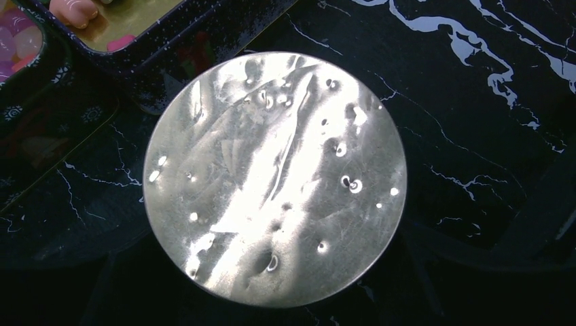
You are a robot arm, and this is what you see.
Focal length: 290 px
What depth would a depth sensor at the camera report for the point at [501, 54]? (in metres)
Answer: 0.178
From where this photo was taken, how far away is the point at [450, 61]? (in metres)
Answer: 0.176
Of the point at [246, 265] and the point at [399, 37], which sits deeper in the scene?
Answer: point at [399, 37]
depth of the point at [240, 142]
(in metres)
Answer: 0.090
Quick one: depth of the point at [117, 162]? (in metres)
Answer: 0.157
